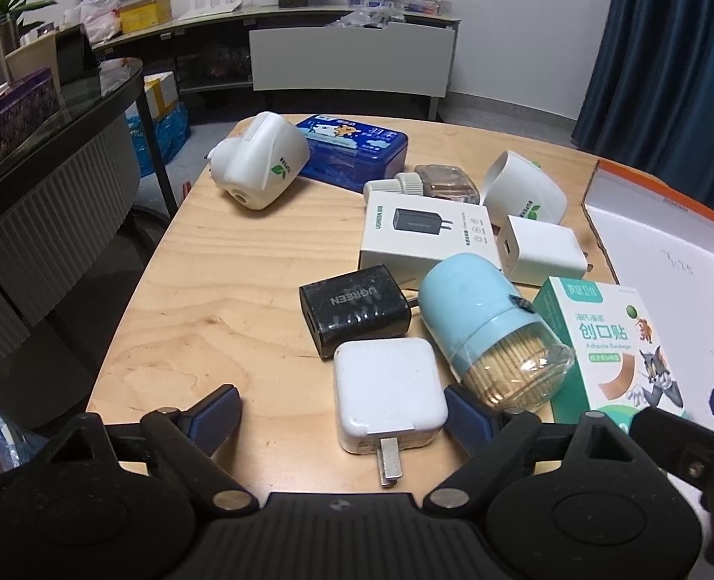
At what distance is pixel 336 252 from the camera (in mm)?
220

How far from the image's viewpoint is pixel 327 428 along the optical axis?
147 mm

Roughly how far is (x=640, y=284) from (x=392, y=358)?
220 millimetres

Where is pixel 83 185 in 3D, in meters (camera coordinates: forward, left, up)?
(0.358, 0.342, 0.137)

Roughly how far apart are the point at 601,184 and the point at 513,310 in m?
0.233

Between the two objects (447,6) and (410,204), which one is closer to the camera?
(410,204)

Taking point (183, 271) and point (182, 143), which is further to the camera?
point (182, 143)

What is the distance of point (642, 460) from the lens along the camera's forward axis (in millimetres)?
61

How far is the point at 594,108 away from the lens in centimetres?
116.5

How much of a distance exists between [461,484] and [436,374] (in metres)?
0.073

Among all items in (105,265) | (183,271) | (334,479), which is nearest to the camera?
(334,479)

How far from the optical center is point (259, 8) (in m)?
0.994

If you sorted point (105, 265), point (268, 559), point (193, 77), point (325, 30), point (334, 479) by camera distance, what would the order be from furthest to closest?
1. point (193, 77)
2. point (325, 30)
3. point (105, 265)
4. point (334, 479)
5. point (268, 559)

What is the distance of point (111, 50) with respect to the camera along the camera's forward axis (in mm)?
886

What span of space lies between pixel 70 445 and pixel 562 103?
75.56 inches

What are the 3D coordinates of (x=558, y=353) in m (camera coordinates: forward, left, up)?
(0.128, -0.080, -0.024)

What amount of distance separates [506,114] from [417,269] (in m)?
1.647

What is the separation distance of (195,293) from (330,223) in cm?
9.7

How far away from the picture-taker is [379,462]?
131mm

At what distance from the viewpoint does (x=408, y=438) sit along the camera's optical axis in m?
0.127

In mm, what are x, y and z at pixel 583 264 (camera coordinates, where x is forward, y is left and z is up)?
(192, -137, 17)

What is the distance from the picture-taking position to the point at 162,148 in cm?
96.0

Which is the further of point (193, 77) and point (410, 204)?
point (193, 77)
